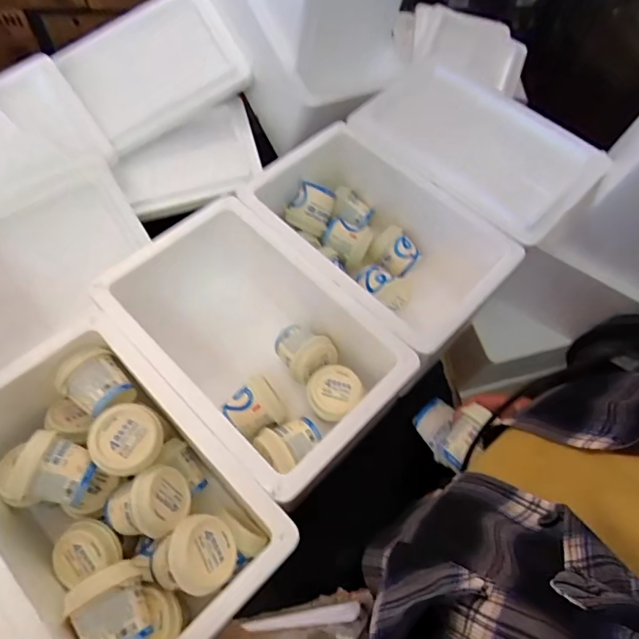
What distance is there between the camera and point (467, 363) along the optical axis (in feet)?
2.736

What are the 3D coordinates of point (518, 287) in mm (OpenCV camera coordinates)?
(346, -55, 825)

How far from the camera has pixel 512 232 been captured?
2.059 feet

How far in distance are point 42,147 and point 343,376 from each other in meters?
0.555

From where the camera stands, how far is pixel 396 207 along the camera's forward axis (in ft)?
2.372

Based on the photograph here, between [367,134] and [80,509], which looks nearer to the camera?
[80,509]

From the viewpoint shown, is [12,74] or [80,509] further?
[12,74]

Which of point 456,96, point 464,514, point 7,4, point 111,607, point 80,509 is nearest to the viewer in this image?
point 464,514

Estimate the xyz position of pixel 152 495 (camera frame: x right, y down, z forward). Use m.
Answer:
(-0.169, 0.179, 0.481)

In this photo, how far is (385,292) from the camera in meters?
0.684

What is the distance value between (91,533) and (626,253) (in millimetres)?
742

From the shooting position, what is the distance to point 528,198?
2.125 feet

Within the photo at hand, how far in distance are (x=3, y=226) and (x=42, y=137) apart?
0.166 meters

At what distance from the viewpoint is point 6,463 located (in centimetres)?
52.8

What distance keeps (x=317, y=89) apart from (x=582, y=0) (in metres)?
0.854

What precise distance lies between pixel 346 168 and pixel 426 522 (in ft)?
1.793

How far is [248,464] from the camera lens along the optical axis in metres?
0.474

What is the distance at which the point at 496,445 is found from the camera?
0.369 m

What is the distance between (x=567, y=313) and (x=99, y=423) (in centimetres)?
75.1

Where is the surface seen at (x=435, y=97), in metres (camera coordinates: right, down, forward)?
(0.180, -0.345, 0.736)

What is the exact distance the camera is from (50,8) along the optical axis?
95.4 centimetres

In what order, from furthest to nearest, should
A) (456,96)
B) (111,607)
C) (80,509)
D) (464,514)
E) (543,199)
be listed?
(456,96) > (543,199) > (80,509) > (111,607) > (464,514)

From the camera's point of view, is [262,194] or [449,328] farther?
[262,194]
